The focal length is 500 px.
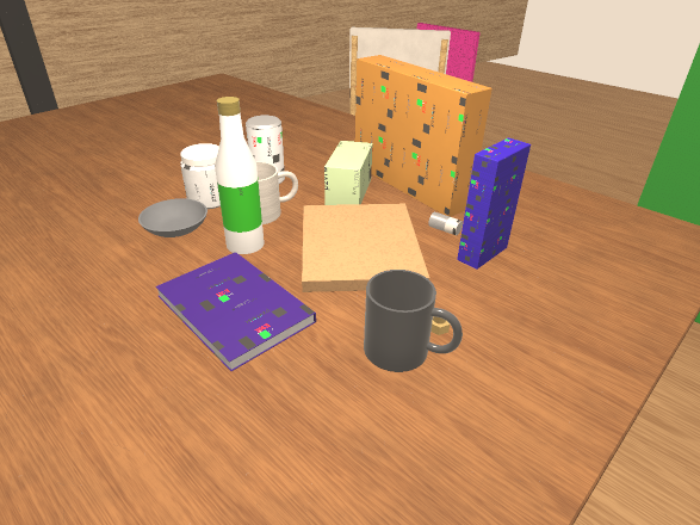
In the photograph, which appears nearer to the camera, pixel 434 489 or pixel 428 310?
pixel 434 489

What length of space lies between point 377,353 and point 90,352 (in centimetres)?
34.8

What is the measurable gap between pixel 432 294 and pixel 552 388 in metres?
0.17

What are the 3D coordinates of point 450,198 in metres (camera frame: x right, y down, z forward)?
(0.172, -0.110, 0.867)

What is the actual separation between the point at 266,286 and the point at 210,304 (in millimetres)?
79

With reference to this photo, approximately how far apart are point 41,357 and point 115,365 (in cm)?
9.4

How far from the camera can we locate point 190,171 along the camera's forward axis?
85.2cm

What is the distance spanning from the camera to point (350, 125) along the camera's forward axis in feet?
4.14

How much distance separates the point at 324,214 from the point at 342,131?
1.471ft

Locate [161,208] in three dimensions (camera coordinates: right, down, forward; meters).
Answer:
(-0.325, -0.094, 0.859)

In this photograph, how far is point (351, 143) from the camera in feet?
3.15

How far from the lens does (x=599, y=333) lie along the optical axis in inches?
25.47

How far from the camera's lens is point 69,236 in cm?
81.5

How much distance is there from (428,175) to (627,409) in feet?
1.61

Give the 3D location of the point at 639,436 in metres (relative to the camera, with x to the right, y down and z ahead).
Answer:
(0.844, 0.505, 1.479)

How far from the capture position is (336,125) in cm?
126.1

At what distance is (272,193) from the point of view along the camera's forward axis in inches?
33.03

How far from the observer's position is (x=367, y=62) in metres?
0.92

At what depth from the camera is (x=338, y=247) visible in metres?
0.76
